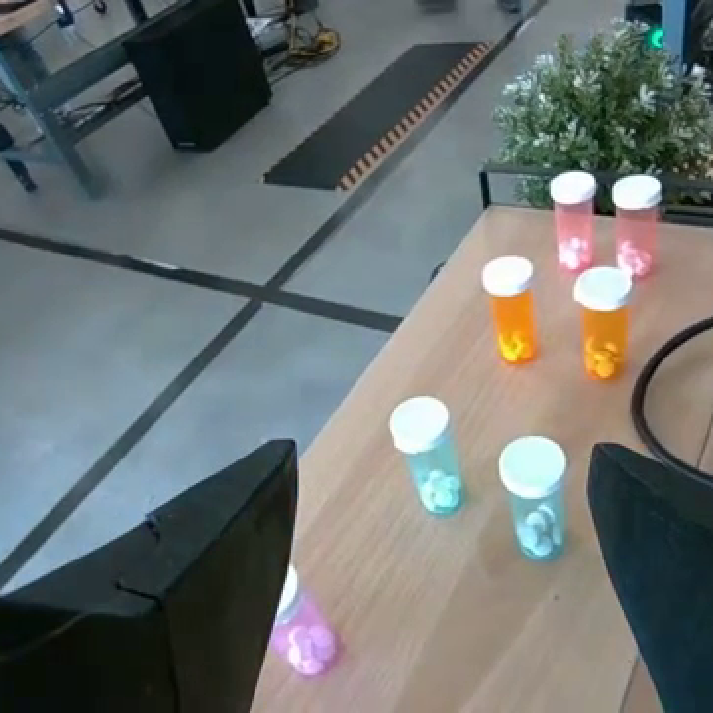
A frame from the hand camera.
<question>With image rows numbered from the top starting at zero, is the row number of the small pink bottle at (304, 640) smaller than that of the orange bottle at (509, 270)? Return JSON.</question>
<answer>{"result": "no"}</answer>
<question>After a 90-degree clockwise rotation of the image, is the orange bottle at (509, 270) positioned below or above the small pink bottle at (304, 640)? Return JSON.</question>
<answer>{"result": "below"}</answer>
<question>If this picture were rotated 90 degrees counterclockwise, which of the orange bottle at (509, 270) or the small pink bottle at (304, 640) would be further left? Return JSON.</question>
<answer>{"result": "the orange bottle"}</answer>
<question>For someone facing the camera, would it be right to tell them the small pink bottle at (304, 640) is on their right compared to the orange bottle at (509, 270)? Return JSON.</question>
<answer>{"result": "yes"}</answer>
